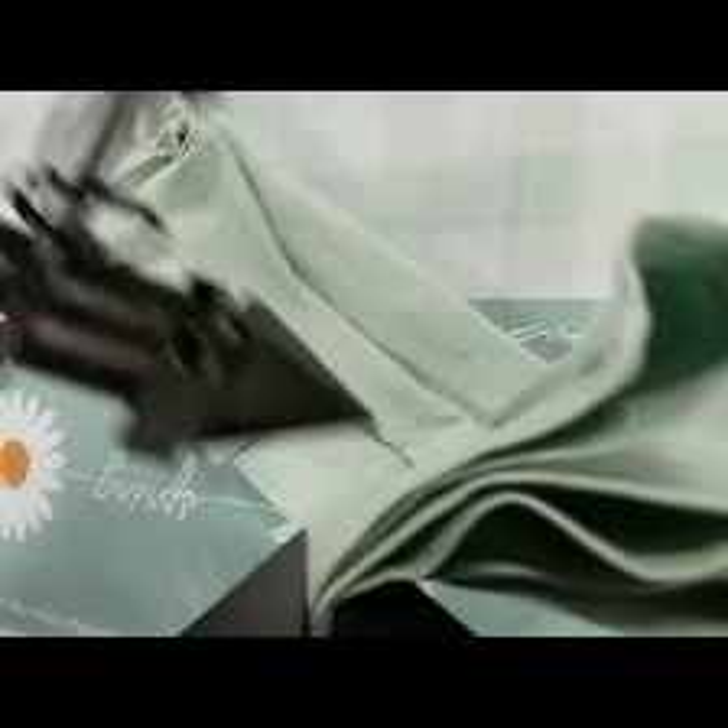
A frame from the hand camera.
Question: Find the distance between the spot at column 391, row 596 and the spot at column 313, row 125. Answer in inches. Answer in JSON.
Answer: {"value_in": 15.8}

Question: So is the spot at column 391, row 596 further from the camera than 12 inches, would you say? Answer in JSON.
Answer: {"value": false}

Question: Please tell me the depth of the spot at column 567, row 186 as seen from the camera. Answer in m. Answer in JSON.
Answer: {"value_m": 0.402}

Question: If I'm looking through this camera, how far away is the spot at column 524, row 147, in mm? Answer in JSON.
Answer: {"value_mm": 415}

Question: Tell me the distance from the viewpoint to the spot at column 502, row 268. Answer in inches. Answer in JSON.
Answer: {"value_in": 16.4}

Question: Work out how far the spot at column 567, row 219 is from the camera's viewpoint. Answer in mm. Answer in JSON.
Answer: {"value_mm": 401}

